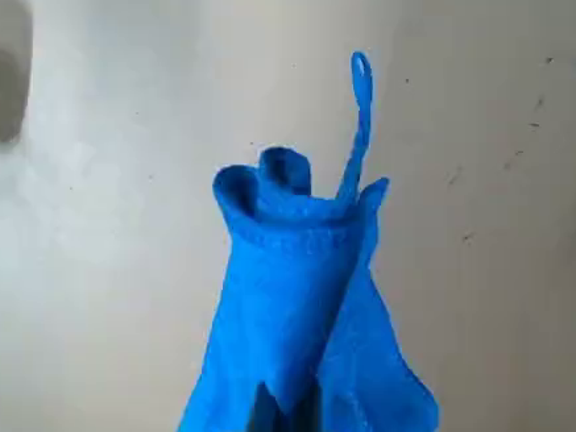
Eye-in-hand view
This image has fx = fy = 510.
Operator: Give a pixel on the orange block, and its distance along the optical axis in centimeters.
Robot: Orange block not found
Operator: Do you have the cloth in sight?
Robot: Yes
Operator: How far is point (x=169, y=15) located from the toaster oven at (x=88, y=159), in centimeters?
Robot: Toaster oven not visible
